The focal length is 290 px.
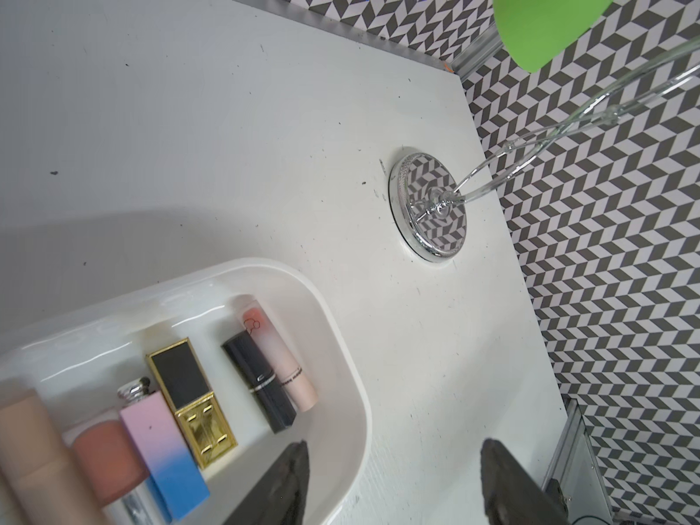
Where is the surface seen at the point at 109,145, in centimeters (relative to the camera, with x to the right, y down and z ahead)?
(-16.8, -7.6, 23.3)

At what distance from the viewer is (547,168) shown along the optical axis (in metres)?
0.560

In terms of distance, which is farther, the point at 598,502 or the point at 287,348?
the point at 598,502

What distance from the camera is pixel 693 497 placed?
0.485 metres

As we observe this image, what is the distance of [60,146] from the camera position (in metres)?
0.218

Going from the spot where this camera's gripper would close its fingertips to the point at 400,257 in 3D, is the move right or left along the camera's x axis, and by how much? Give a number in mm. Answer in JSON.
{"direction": "right", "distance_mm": 58}

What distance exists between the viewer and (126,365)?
20.1 centimetres

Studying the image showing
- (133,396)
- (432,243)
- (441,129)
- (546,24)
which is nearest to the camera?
(133,396)

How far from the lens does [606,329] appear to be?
54.4 centimetres

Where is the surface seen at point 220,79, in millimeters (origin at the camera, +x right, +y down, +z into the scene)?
(-116, -156, 296)

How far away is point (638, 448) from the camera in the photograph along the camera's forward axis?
0.545 meters

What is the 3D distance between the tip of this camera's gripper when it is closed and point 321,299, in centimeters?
13.6

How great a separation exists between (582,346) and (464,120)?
515 mm

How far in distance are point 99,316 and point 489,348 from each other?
0.473m

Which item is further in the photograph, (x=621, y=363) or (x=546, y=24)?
(x=621, y=363)

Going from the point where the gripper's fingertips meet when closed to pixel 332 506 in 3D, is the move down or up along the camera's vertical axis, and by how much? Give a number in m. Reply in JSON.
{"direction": "down", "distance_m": 0.100}

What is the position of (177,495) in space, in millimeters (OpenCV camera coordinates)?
(-104, 132, 182)

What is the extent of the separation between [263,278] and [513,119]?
60.9 cm

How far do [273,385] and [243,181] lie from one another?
171 millimetres

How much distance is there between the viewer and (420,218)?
1.275 feet

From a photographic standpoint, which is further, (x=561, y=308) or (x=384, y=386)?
(x=561, y=308)

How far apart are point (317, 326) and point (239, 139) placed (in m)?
0.182

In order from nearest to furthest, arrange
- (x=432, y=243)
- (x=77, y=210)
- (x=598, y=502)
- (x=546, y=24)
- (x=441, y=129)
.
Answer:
1. (x=77, y=210)
2. (x=546, y=24)
3. (x=432, y=243)
4. (x=441, y=129)
5. (x=598, y=502)

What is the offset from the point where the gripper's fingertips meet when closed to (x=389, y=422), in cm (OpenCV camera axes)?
(3.4, 10.8, 21.7)

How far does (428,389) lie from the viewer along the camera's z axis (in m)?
0.353

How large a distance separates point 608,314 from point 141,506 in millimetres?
739

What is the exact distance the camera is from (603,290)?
53.5 centimetres
